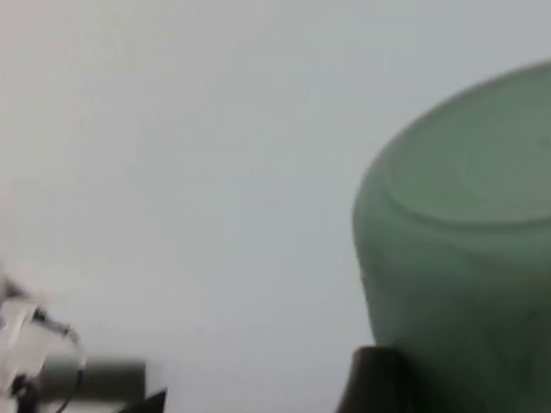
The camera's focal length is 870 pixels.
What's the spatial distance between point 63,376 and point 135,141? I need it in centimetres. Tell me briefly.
89.0 centimeters
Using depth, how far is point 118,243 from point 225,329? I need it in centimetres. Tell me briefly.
38.0 centimeters
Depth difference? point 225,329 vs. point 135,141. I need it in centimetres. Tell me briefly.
Around 57.1 centimeters deeper.
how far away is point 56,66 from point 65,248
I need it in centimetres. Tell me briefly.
Just about 43.0 centimeters.
